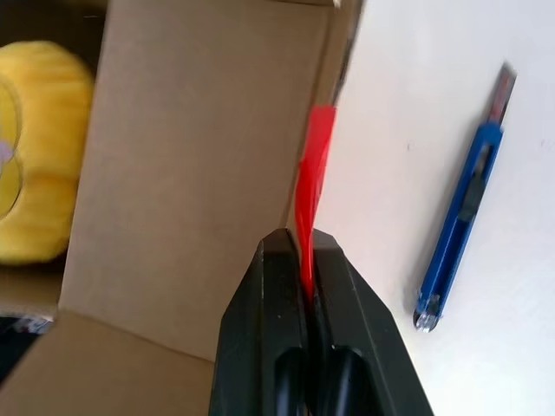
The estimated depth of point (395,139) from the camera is 19.5 centimeters.
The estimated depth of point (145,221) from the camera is 14.5 centimeters.
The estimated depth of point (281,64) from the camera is 13.3 centimeters.
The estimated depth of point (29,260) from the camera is 16.2 centimeters.
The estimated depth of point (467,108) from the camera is 19.3 centimeters.
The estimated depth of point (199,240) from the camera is 13.8 centimeters.
